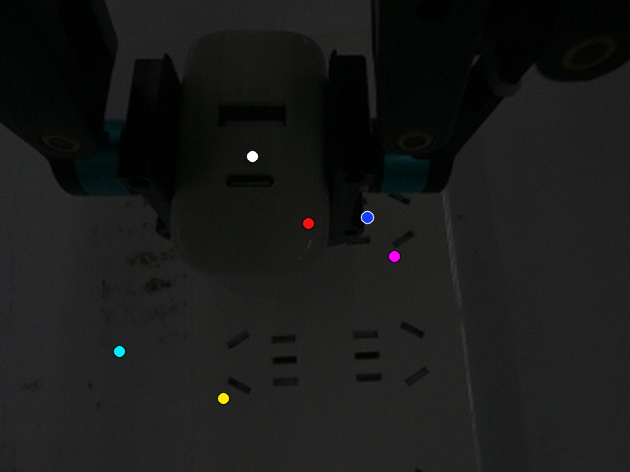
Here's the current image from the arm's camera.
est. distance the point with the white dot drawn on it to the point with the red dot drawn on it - 1.8 cm.
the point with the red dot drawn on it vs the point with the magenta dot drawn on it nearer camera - The point with the red dot drawn on it.
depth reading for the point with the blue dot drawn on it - 13.8 cm.
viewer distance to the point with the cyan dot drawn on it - 16.2 cm.
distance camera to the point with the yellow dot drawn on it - 12.9 cm.
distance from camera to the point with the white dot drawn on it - 8.6 cm.
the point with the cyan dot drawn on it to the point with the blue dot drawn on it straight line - 10.7 cm.
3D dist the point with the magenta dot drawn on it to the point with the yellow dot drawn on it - 6.8 cm.
